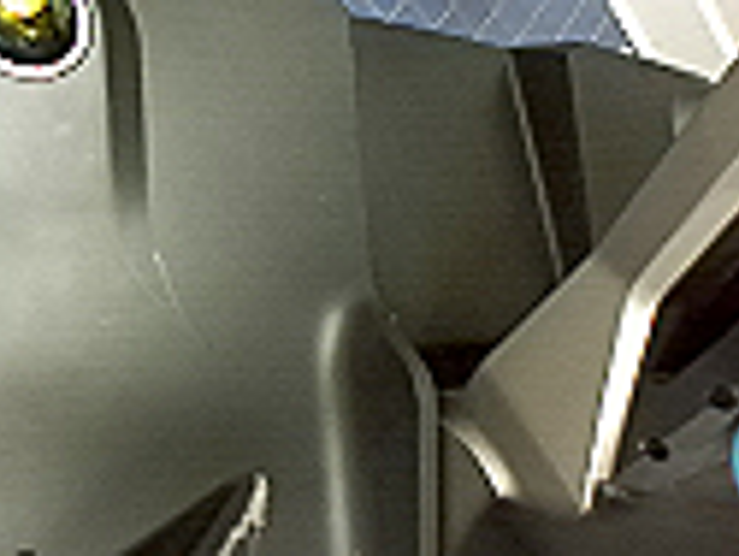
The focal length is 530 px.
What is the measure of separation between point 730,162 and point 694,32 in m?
0.787

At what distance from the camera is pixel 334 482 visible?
266mm

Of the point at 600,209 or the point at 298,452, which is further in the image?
the point at 600,209

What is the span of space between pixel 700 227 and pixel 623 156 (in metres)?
0.240

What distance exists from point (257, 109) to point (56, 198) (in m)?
0.111

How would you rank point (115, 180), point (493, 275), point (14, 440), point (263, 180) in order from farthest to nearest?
point (493, 275) → point (263, 180) → point (115, 180) → point (14, 440)

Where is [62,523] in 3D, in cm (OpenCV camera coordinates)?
(-12.8, 10.2, 20.6)

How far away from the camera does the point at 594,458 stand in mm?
216

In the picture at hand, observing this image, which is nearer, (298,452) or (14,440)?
(14,440)

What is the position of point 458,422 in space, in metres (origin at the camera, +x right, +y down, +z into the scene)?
(0.042, 0.070, 0.257)

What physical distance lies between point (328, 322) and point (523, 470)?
0.116m

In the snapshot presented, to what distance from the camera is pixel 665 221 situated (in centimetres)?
21.6

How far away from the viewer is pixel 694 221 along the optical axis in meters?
0.210

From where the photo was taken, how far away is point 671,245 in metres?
0.213

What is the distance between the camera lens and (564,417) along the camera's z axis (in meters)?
0.225

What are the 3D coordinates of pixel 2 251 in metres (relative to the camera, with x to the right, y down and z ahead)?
(-0.153, -0.011, 0.209)

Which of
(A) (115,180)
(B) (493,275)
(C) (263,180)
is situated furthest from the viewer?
(B) (493,275)

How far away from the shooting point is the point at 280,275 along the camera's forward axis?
0.272 meters

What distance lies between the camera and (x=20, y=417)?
0.203m

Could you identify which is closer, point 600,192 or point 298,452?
point 298,452

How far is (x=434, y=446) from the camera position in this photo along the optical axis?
253 mm

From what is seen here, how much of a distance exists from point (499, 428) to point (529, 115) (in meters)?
0.284

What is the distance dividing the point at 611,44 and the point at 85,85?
864 mm
